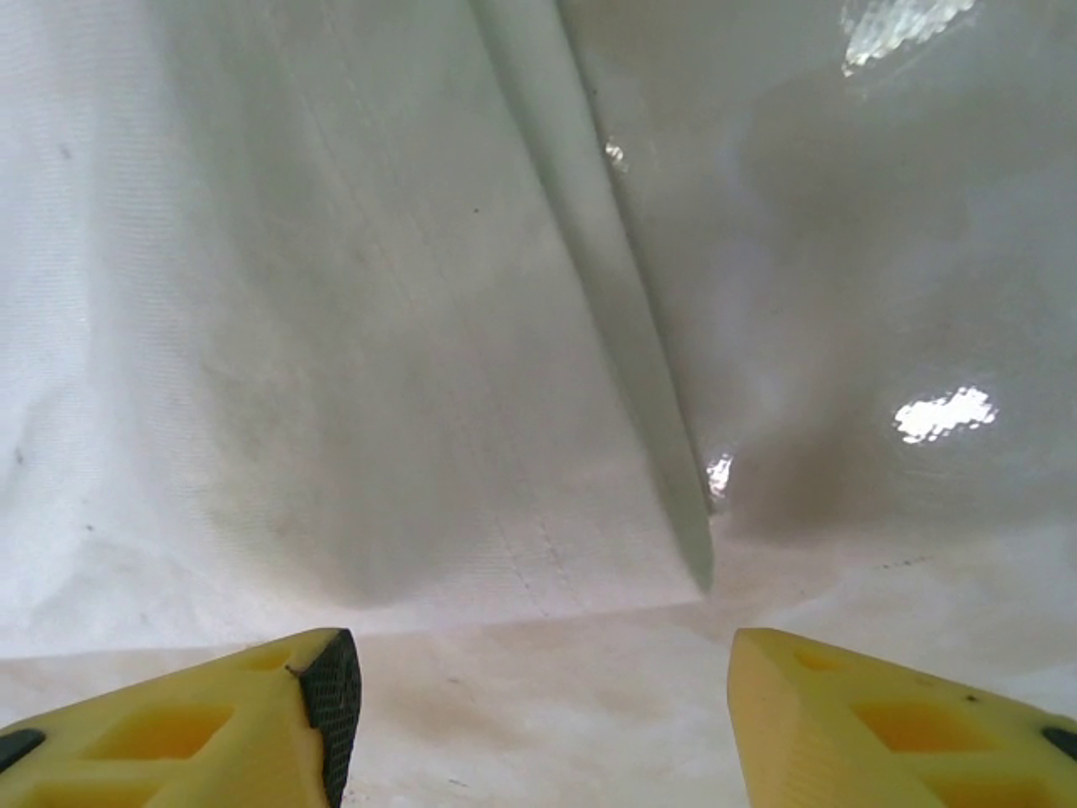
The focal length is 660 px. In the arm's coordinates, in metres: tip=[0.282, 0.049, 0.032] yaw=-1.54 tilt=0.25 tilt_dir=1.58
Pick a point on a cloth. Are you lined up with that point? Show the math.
Cloth: at (334, 371)
Going straight down, the gripper lands at: (575, 561)
Offset right in the image ~ -0.040 m
Offset up in the image ~ 0.031 m
Image right, in the arm's axes = (cos(yaw), sin(yaw)) = (cos(-1.54), sin(-1.54)) = (0.031, -1.000)
Image up, in the arm's axes = (-sin(yaw), cos(yaw)) = (1.000, 0.031)
Move = offset right * image right + offset up * image up = -0.040 * (0.031, -1.000) + 0.031 * (1.000, 0.031) = (0.030, 0.041) m
Goal = tip + move = (0.282, 0.049) + (0.030, 0.041) = (0.312, 0.090) m
Length of the move = sqrt(0.030**2 + 0.041**2) = 0.051 m
Lined up (within 0.02 m)? 0.051 >= 0.02, so no
